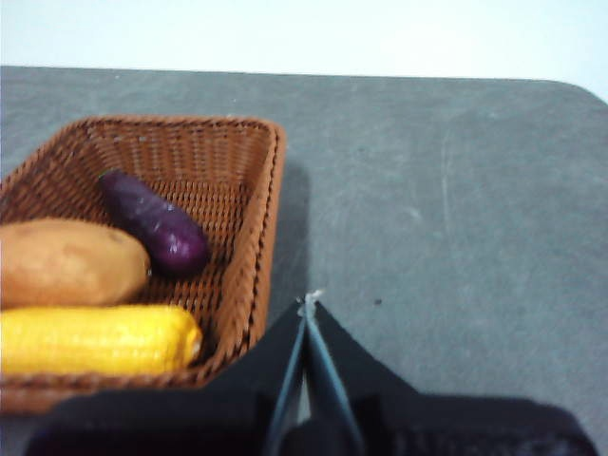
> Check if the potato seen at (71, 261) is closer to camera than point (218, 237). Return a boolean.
True
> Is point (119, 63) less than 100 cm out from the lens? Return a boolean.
True
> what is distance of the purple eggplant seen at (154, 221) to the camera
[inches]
About 11.1 in.
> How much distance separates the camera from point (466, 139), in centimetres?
Somewhere near 51.9 cm.
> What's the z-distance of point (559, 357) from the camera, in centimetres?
Roughly 26.8 cm from the viewpoint.
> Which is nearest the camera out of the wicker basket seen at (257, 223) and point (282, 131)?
Looks like the wicker basket seen at (257, 223).
